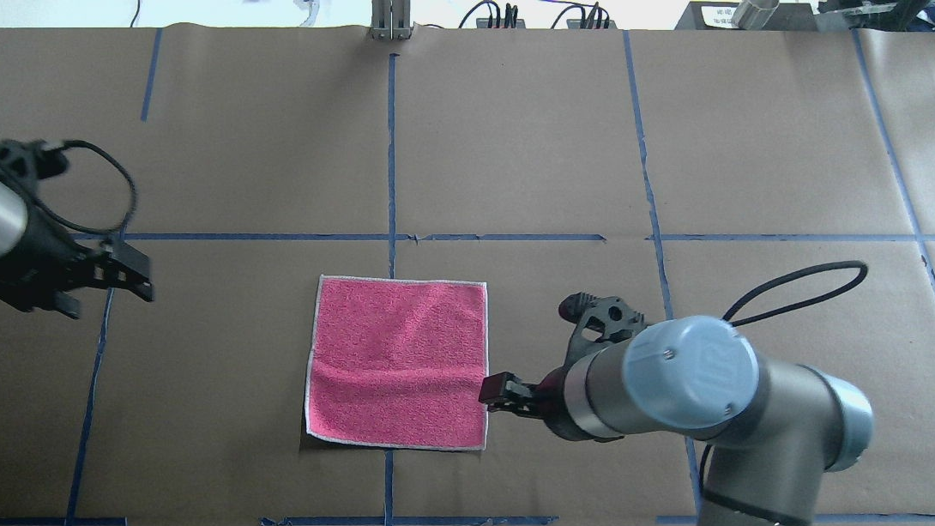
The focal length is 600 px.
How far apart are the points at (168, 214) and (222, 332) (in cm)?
20.8
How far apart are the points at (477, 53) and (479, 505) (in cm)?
73.2
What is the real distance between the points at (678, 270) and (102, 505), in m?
0.852
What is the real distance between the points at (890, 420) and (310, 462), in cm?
78.0
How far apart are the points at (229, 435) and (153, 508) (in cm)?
12.7
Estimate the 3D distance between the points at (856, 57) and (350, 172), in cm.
89.0
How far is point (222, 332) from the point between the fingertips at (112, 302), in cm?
18.1
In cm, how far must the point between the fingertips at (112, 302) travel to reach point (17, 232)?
18.5
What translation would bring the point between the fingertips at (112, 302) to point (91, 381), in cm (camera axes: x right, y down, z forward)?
-9.2, 10.6, 13.0
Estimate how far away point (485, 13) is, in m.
1.156
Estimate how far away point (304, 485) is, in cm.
76.9
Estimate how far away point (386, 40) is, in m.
1.021
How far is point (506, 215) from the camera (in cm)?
90.8
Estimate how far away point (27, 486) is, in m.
0.766
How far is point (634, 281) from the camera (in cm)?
87.7
